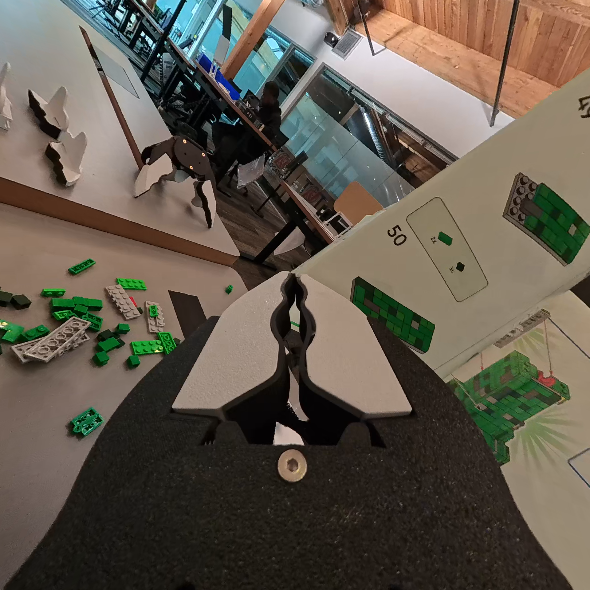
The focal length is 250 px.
For the surface at (x=517, y=154) and the surface at (x=112, y=146), whose distance to the camera is larger?

surface at (x=112, y=146)

For the surface at (x=175, y=251) and the surface at (x=431, y=281), whose distance to the camera is larger?

surface at (x=175, y=251)

For the surface at (x=547, y=22) and the surface at (x=564, y=194), whose distance to the camera is larger?

surface at (x=547, y=22)

distance from camera to the surface at (x=22, y=52)? Give it in centimetres.

44.7

how far the surface at (x=22, y=52) from the surface at (x=517, y=154)
Give it in centimetres.

77.7

Kindly provide the distance between the surface at (x=175, y=251) and the surface at (x=112, y=146). Give it in centimetres.

23.9

